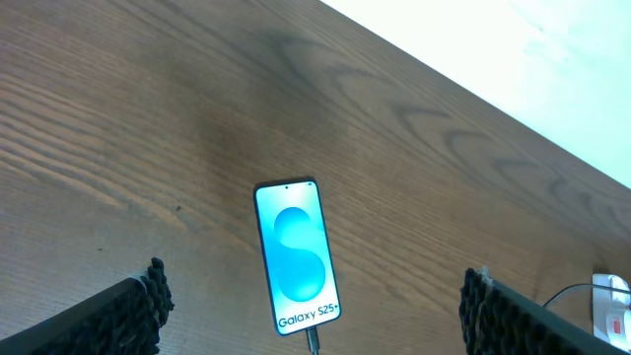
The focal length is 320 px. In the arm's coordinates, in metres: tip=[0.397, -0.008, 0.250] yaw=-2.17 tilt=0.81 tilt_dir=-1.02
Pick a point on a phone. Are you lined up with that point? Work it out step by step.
Phone: pixel (292, 230)
Where the gripper would land if lowered vertically: (215, 272)
Gap right in the image ≈ 0.076 m
Gap up in the image ≈ 0.045 m
Image right, in the arm's axes = (cos(yaw), sin(yaw)) = (cos(-2.17), sin(-2.17)) = (-0.564, -0.826)
Image up, in the arm's axes = (-sin(yaw), cos(yaw)) = (0.826, -0.564)
Move = gap right · image right + gap up · image up = 0.076 · (-0.564, -0.826) + 0.045 · (0.826, -0.564) = (-0.006, -0.088) m
Target = tip + move = (0.397, -0.008) + (-0.006, -0.088) = (0.391, -0.096) m
Length of the move = √((-0.006)² + (-0.088)²) = 0.088 m
Lined up (within 0.02 m)? 0.088 ≥ 0.02, so no
